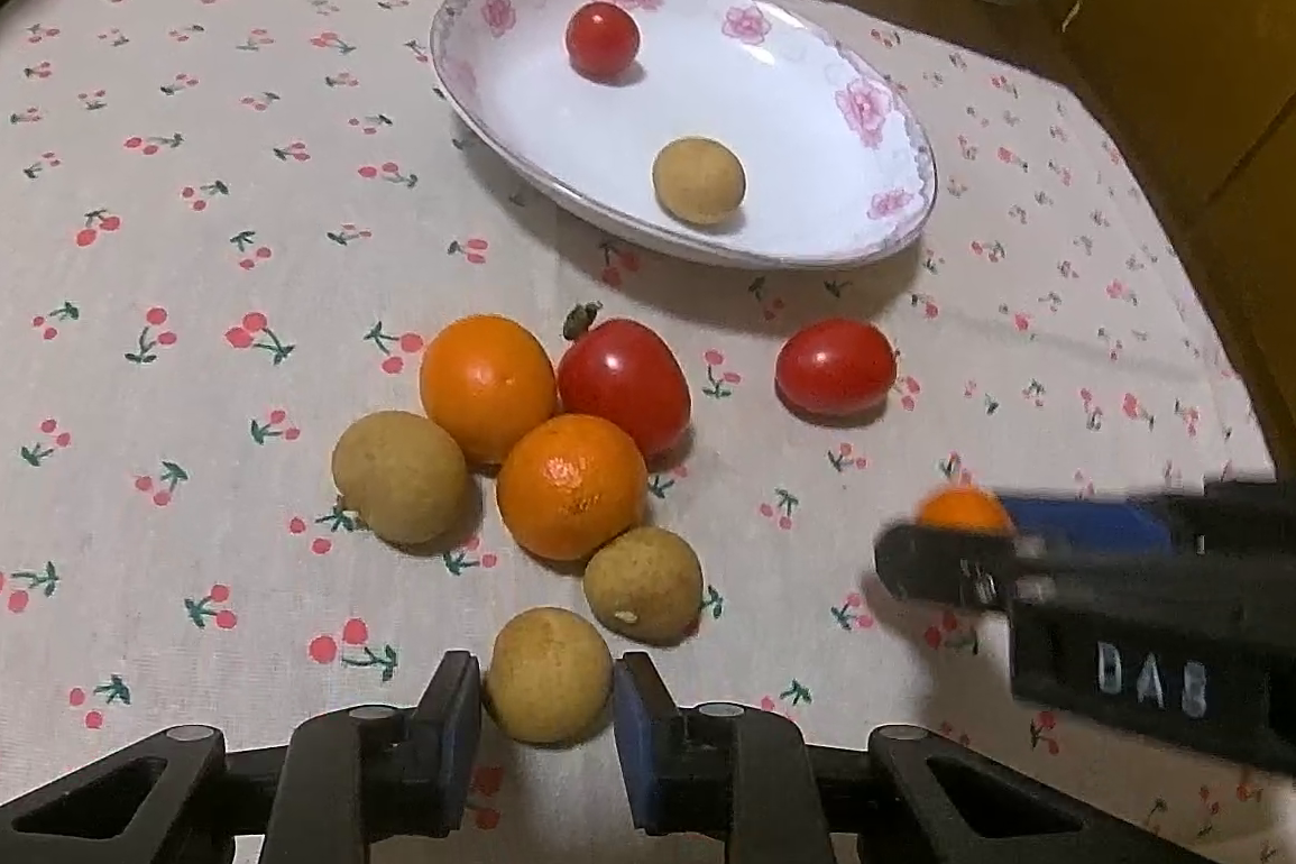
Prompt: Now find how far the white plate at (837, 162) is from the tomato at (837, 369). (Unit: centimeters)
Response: 12 cm

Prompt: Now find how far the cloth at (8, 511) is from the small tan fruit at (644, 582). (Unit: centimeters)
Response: 15 cm

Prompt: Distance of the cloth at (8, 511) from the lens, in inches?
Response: 7 in

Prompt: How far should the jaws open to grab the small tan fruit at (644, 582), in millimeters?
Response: 28 mm

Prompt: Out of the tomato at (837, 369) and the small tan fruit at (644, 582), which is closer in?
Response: The small tan fruit

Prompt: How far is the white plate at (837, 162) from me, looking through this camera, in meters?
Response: 0.30 m

